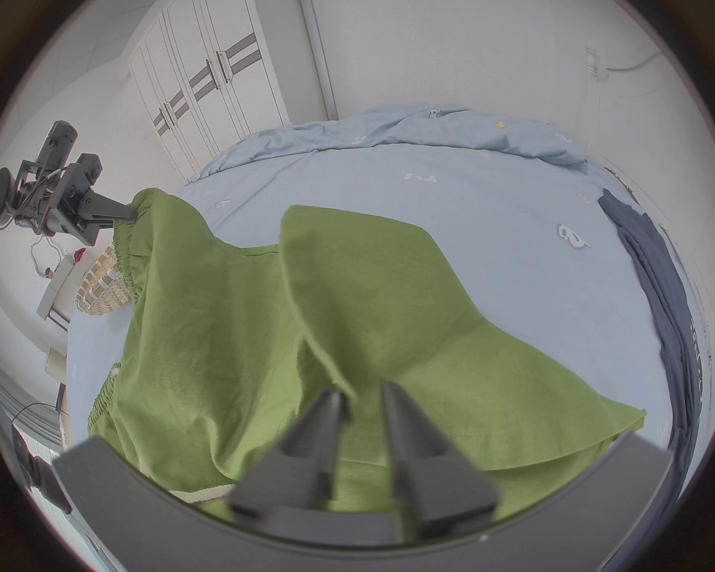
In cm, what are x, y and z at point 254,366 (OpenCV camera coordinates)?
(-6.9, 5.4, 11.6)

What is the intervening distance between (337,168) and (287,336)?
1.115ft

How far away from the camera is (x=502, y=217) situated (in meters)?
0.187

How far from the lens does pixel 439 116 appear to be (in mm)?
389

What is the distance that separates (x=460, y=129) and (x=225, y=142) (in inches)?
61.43

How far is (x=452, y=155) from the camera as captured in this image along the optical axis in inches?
12.94

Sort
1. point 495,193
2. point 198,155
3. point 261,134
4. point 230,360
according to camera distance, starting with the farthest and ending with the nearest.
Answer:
point 198,155
point 261,134
point 495,193
point 230,360

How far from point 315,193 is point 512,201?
290 millimetres

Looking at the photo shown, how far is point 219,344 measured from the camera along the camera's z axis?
11.2cm

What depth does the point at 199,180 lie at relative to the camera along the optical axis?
706mm

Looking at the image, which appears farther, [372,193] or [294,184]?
[294,184]

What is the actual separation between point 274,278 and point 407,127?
49.3 centimetres

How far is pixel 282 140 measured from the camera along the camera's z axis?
532mm

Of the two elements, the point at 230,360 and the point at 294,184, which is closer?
the point at 230,360

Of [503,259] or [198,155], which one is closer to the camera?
[503,259]

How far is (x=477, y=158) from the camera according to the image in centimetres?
31.3

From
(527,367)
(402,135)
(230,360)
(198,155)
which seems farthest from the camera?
(198,155)

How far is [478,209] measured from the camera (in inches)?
7.96

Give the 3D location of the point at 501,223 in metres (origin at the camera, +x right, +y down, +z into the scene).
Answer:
(0.164, -0.071, 0.181)

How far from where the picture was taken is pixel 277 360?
117 millimetres

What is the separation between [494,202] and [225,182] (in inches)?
26.97

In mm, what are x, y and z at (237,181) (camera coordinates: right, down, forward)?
(-337, -295, 449)

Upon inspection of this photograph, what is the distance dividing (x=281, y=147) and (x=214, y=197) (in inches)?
11.04
